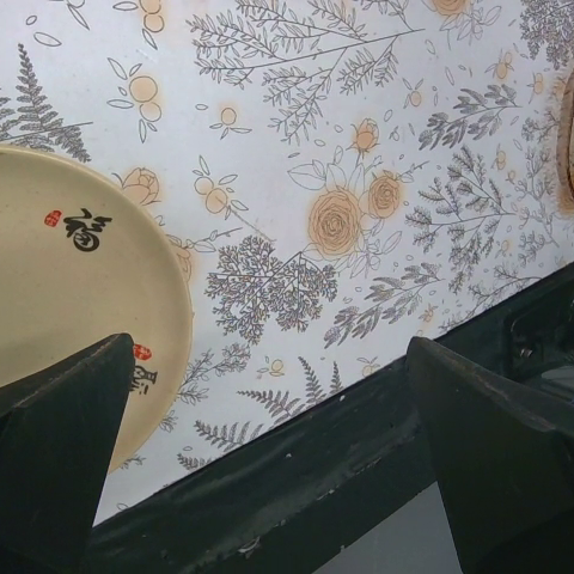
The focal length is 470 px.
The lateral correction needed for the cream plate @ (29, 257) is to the left.
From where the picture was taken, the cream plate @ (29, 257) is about 19.6 centimetres away.
